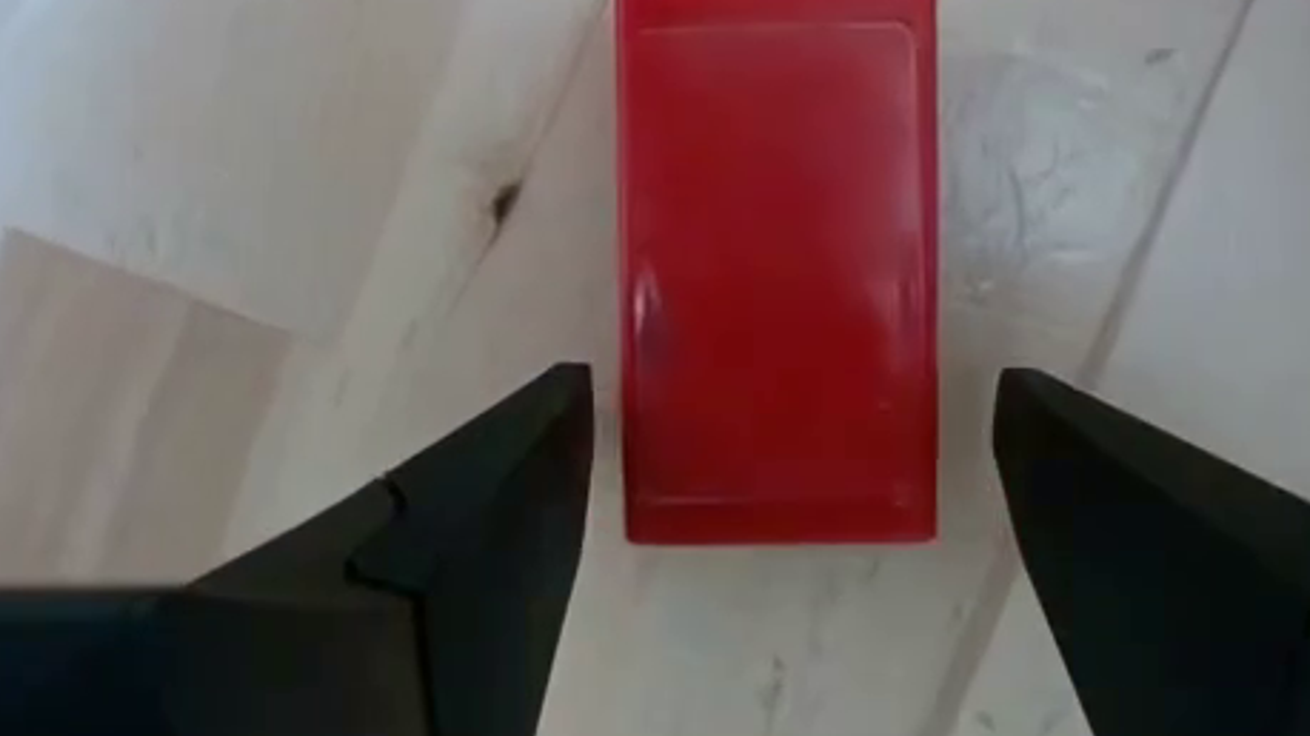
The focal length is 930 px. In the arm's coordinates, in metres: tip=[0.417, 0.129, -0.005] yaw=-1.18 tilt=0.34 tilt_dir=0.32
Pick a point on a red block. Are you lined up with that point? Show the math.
Red block: pixel (777, 258)
Where the gripper would land: (800, 406)
Gap right in the picture ~ -0.004 m
Gap up in the picture ~ 0.018 m
Picture right, in the arm's axes = (cos(yaw), sin(yaw)) = (cos(-1.18), sin(-1.18)) = (0.381, -0.925)
Picture up, in the arm's axes = (-sin(yaw), cos(yaw)) = (0.925, 0.381)
Move = gap right * picture right + gap up * picture up = -0.004 * (0.381, -0.925) + 0.018 * (0.925, 0.381) = (0.015, 0.011) m
Target = tip + move = (0.417, 0.129) + (0.015, 0.011) = (0.432, 0.140) m
Distance to move = sqrt(0.015**2 + 0.011**2) = 0.019 m
Lined up (within 0.02 m)? 0.019 < 0.02, so yes
